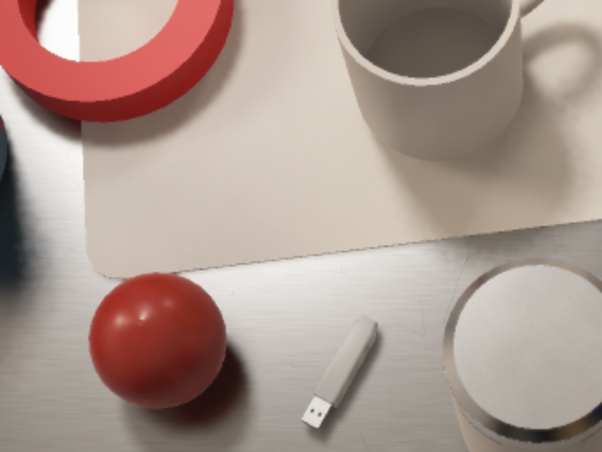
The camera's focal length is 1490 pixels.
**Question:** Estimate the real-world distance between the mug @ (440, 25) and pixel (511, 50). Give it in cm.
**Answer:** My estimate is 8.4cm.

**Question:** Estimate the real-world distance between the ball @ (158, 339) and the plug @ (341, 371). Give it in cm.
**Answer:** Looks like 8.1cm.

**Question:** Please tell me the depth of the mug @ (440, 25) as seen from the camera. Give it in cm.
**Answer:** Somewhere near 67.8cm.

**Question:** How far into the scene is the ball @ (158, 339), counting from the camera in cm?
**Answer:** The depth is 59.8cm.

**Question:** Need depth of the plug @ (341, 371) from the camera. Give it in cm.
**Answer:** Close to 62.8cm.

